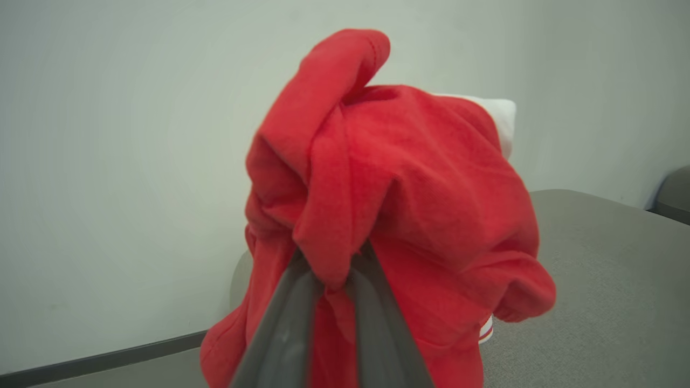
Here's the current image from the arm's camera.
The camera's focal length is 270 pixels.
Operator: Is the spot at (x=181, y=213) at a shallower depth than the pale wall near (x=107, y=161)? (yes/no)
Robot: No.
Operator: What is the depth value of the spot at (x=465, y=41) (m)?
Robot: Approximately 0.585 m.
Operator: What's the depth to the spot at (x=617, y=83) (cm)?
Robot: Approximately 79.4 cm.
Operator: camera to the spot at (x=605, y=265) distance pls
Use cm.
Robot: Approximately 46.2 cm.
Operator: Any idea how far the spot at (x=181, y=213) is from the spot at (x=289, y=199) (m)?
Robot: Approximately 0.580 m.
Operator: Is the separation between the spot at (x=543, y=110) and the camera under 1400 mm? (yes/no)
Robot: Yes.
